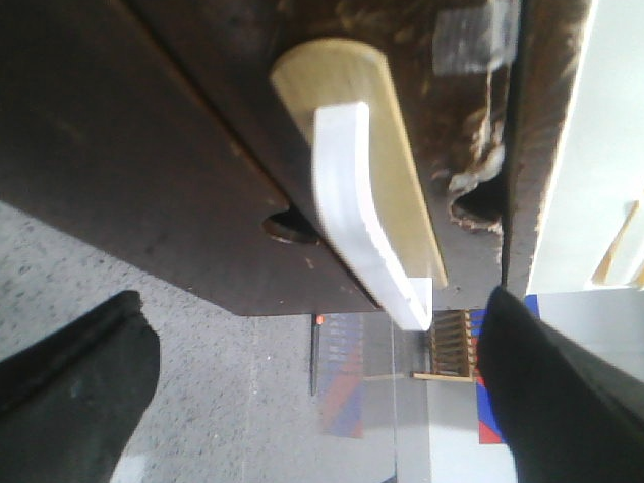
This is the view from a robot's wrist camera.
### If you stretched a string from the gold panel @ column 396, row 160 straight to the white bar @ column 359, row 216, how long would it be? A rough figure will do.
~0.03 metres

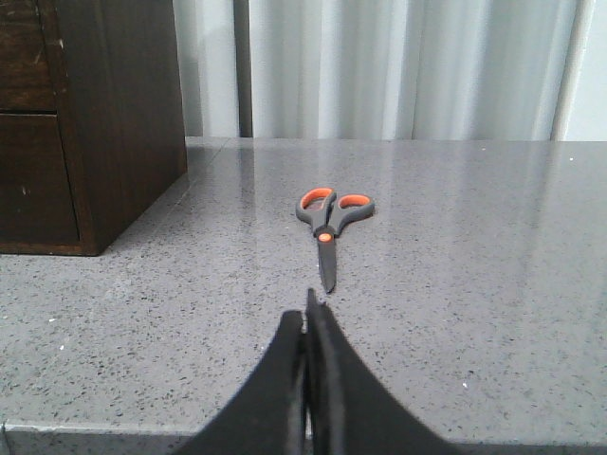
### If you stretched a string from the surface at column 510, row 29 straight to the scissors @ column 329, row 224, how long would it be? A rough figure will do.
~0.51 metres

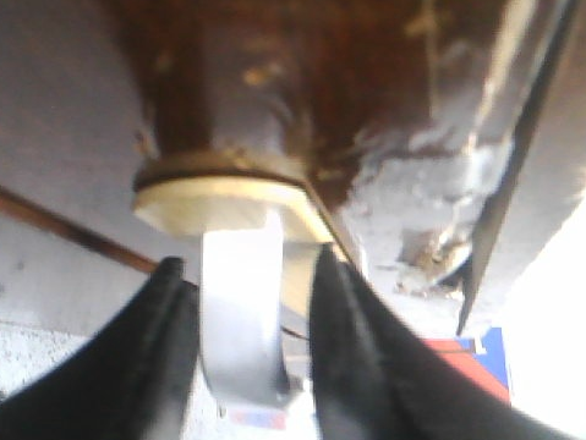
### If you stretched a string from the surface at column 47, row 279 straight to the dark brown scratched wooden drawer @ column 330, row 36, how long would it be? A rough figure will do.
~0.12 metres

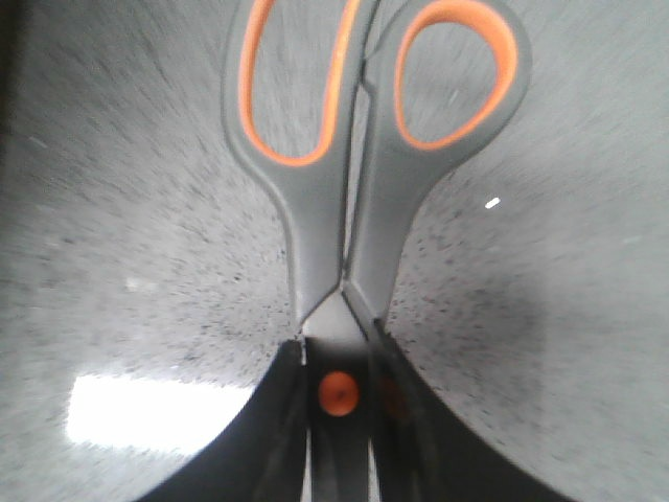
### If you stretched a string from the scissors @ column 346, row 209 straight to the surface at column 467, row 19, how long would it be? A rough figure will do.
~0.05 metres

